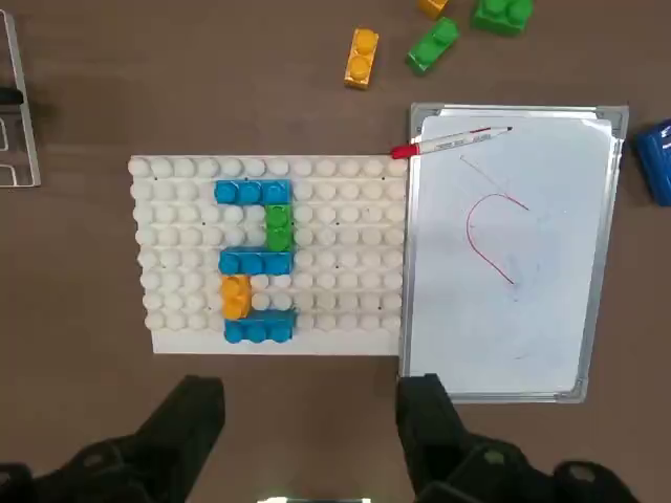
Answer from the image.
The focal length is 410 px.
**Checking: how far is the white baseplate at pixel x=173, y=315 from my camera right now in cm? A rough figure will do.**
59 cm

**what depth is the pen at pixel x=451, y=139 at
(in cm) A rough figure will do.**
54 cm

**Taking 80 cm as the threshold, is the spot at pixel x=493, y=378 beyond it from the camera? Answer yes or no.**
No

